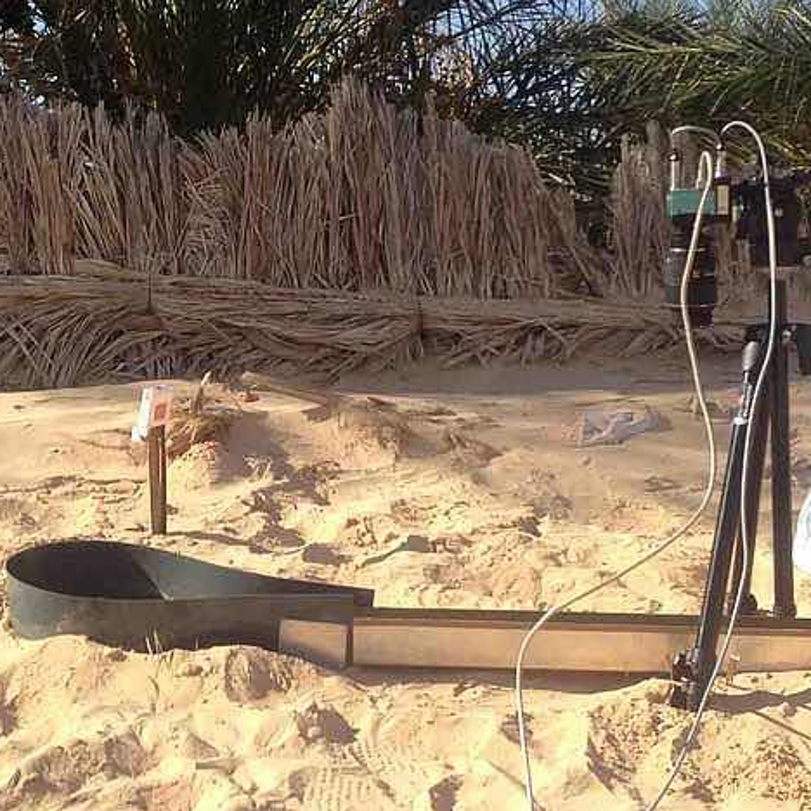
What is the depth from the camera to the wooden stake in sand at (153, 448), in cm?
327.9
